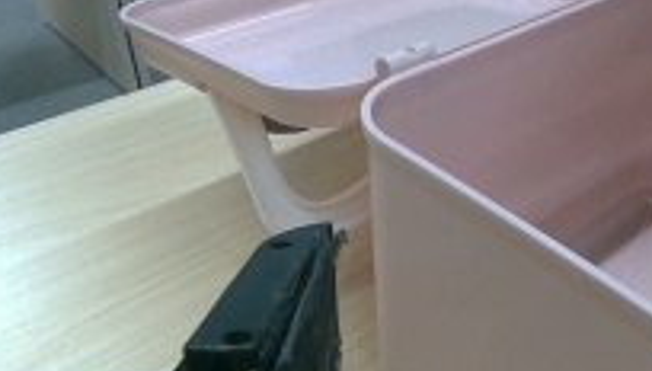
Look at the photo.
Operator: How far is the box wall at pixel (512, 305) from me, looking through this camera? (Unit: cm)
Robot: 17.4
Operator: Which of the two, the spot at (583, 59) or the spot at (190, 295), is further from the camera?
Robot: spot at (190, 295)
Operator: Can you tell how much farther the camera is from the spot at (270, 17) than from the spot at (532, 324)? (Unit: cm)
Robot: 19.1
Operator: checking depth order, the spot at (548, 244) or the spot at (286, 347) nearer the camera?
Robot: spot at (286, 347)
